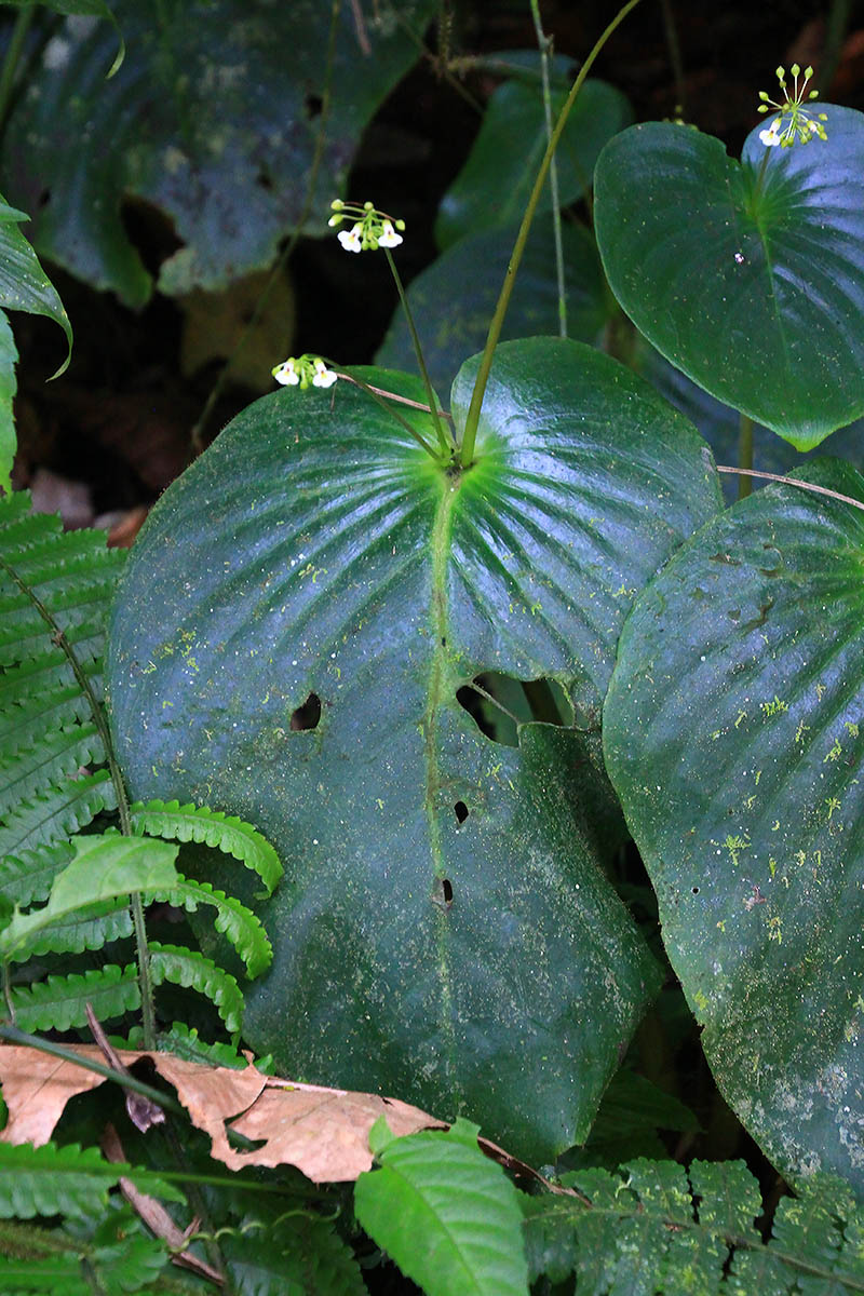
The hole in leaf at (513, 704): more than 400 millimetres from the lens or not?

Yes.

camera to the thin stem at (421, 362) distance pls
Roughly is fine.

The thin stem at (421, 362) sits about 51 centimetres away.

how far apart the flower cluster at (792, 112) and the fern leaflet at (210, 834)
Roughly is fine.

29 centimetres

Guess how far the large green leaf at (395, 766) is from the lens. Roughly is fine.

The depth is 49 centimetres.

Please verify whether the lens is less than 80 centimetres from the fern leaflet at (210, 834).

Yes.

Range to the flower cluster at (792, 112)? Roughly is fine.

Approximately 53 centimetres.

